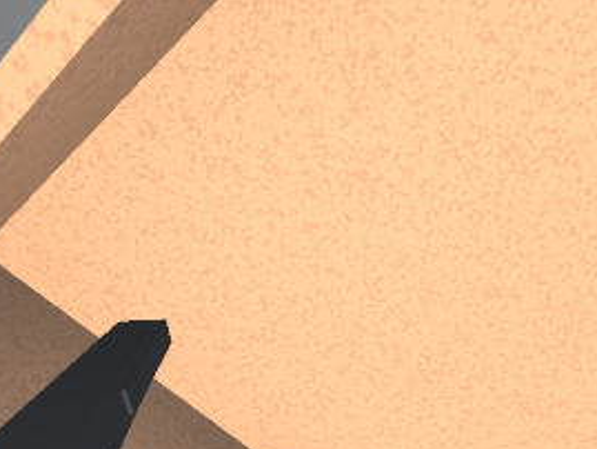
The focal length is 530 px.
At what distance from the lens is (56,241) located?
0.134m

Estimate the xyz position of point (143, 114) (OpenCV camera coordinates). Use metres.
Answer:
(-0.031, -0.022, 0.115)

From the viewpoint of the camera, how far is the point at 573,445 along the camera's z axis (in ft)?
0.464

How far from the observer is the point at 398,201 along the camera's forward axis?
0.114 meters

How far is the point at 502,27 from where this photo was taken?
0.094m

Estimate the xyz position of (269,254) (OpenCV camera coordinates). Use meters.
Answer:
(-0.006, 0.007, 0.126)

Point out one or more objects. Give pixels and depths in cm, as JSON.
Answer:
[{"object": "bin", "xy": [442, 256], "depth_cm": 11.9}]

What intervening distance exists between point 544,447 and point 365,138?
0.106 m

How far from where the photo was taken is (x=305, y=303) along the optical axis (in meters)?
0.132

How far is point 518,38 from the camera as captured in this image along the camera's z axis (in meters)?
0.095

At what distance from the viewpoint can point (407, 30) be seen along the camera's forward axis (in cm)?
9.8

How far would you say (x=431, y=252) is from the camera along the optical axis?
4.68 inches
